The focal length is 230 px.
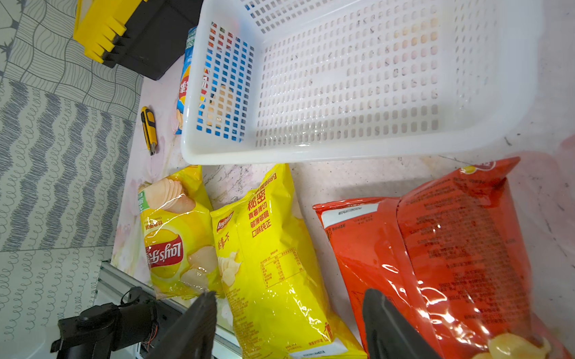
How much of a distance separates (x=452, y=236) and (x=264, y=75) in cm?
34.7

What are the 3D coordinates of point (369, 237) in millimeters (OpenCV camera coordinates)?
(71, 46, 197)

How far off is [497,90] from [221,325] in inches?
16.56

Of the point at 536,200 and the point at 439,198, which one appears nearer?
the point at 439,198

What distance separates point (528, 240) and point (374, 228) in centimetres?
12.9

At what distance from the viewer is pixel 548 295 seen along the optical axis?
0.183m

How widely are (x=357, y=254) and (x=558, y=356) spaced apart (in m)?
0.124

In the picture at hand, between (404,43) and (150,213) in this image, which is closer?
(404,43)

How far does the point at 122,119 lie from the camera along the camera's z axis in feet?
2.255

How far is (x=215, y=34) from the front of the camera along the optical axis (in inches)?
13.67

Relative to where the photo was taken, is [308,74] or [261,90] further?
[261,90]

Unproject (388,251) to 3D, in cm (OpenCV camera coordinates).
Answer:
(8.1, 5.3, 18.3)

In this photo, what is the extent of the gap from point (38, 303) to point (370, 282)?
783mm

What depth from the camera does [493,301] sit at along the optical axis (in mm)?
142

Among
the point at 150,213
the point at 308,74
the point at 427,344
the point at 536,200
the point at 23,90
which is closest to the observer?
the point at 427,344

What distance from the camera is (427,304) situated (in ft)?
0.530

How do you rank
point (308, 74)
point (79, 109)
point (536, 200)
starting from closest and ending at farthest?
point (536, 200), point (308, 74), point (79, 109)

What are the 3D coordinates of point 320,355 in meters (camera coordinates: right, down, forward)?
(0.034, 0.170, 0.242)

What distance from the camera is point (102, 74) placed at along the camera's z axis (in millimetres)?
646

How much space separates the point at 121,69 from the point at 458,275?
899 millimetres

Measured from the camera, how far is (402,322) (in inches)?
2.83

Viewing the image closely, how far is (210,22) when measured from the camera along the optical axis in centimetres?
34.1

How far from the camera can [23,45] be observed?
1.710 feet
